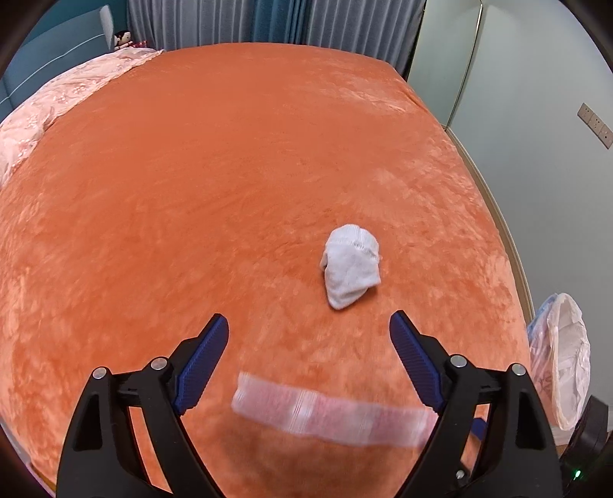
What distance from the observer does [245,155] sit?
319mm

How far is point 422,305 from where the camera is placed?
0.224m

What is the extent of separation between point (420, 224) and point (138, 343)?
351mm

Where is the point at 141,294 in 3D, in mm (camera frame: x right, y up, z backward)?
(-167, -45, -192)

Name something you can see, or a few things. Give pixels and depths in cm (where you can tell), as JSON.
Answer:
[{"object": "white-lined trash bin", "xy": [567, 360]}, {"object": "long pink-white wrapper strip", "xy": [330, 416], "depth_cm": 15.6}, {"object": "crumpled white wad", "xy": [351, 266], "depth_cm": 19.9}, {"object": "pink quilt", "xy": [58, 104]}, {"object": "orange bed", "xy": [230, 172], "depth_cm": 29.5}]

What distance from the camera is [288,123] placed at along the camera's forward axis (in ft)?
1.256

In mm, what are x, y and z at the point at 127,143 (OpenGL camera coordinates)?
(-350, 205, -325)

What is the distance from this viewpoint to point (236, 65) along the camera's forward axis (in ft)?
1.990

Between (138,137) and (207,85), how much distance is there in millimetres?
278

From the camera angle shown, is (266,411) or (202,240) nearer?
(266,411)

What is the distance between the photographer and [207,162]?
0.995ft

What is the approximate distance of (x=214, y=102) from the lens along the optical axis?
42.0 cm

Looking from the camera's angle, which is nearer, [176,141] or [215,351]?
[215,351]

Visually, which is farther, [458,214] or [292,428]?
[458,214]

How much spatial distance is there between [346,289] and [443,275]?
0.137m

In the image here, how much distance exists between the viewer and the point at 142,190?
0.264 m

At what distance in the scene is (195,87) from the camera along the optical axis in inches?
18.77

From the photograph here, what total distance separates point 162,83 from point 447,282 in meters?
0.903
